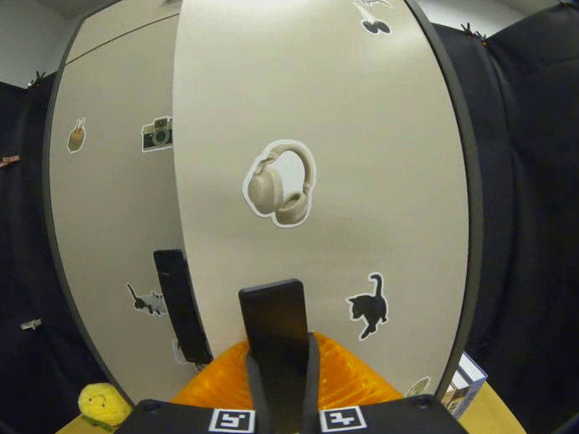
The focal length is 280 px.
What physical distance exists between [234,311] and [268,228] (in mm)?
56

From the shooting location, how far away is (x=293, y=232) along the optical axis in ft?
0.475

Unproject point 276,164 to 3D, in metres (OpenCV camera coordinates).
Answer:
(-0.007, -0.032, 0.140)

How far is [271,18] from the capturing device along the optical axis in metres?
0.132

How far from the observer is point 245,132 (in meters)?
0.135

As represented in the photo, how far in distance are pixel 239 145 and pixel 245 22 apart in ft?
0.334

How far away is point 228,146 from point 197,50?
0.074 meters

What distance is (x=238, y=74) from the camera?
13.1cm

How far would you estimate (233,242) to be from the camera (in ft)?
0.452

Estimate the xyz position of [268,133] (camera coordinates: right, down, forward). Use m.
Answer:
(-0.011, -0.051, 0.138)

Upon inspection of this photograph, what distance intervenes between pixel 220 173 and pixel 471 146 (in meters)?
0.209

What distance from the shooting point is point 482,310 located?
25.44 inches

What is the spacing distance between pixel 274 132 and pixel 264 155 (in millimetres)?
15

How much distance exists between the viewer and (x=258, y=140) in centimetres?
13.7

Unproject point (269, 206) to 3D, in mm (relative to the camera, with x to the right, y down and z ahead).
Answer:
(-10, -6, 141)

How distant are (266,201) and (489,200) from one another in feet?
2.467

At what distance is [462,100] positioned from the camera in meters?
0.184

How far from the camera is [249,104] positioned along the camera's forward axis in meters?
0.134
